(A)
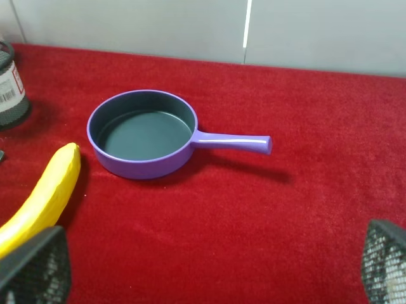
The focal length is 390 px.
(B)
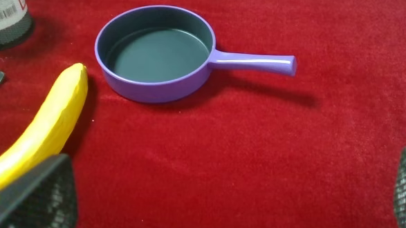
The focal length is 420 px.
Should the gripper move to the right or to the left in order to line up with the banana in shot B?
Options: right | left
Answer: left
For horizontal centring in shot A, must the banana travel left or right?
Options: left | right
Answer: right
